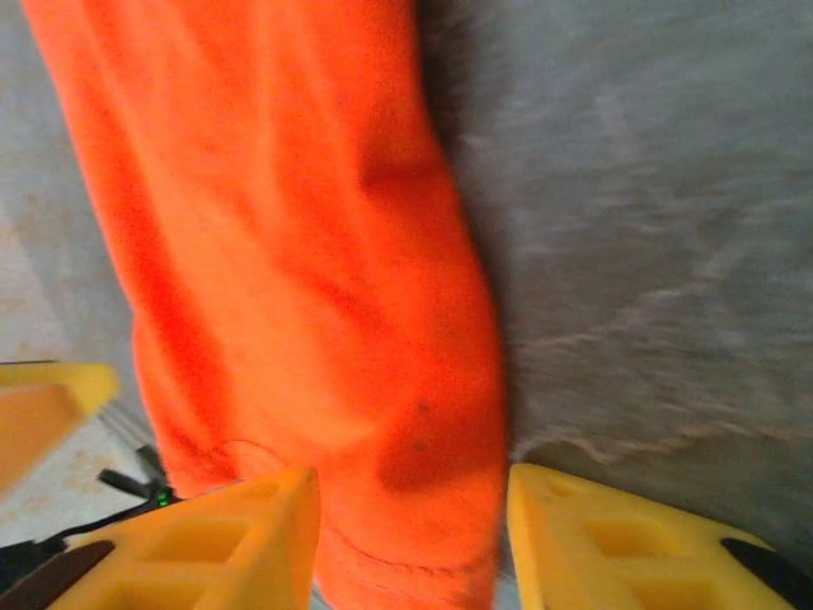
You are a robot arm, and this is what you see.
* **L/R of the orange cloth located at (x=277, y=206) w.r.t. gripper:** left
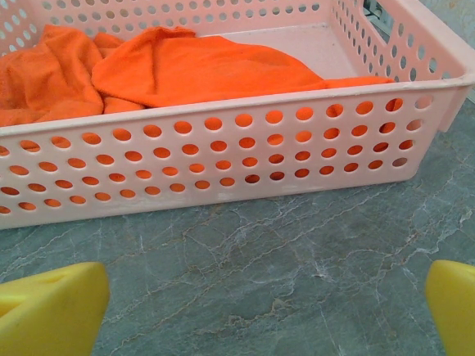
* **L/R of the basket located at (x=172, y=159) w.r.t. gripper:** left
